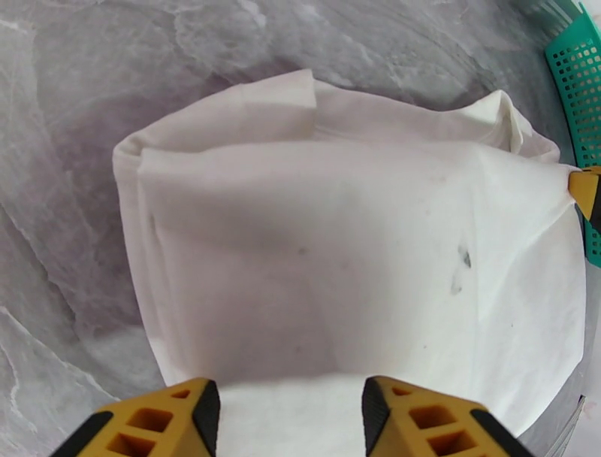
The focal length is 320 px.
### Say the move that gets the fingers lined up with the white garment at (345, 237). Roughly is fine. Say it as you would aloud.
right by one centimetre / up by four centimetres

### I want to know how far the white garment is from the camera. Roughly is fine. Say it as you would aloud.
ten centimetres

